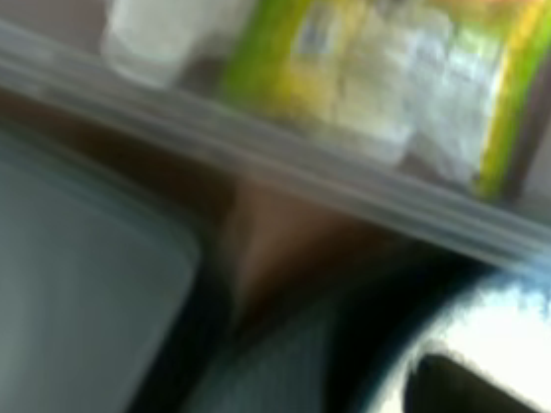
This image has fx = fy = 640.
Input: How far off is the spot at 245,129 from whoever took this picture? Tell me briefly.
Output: Maybe 258 mm.
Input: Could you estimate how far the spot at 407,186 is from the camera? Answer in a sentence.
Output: The camera is 274 mm from the spot at 407,186.
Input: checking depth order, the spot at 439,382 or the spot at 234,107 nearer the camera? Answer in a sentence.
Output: That's the spot at 439,382.
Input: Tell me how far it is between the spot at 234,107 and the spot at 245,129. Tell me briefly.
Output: Just about 10 mm.
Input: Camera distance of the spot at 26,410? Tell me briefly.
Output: About 254 mm from the camera.
